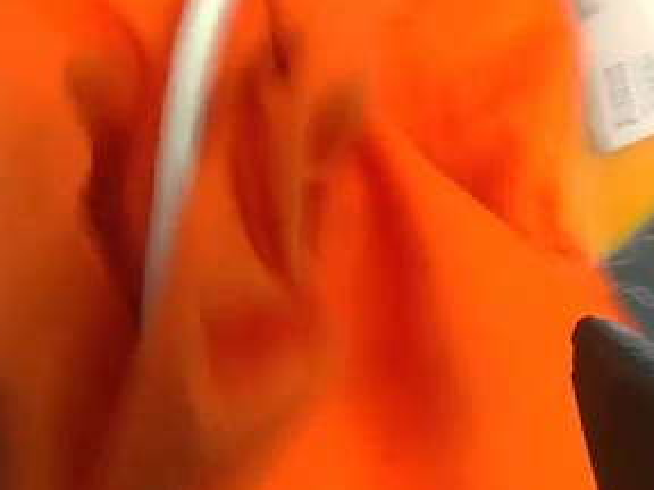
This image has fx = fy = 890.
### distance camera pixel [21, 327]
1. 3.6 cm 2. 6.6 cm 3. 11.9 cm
3

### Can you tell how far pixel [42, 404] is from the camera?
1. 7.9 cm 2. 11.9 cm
2

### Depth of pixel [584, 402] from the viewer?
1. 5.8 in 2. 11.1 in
1

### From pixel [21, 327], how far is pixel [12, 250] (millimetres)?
10 mm

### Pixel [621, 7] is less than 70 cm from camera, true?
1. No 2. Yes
2

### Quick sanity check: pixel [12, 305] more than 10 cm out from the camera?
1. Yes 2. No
1

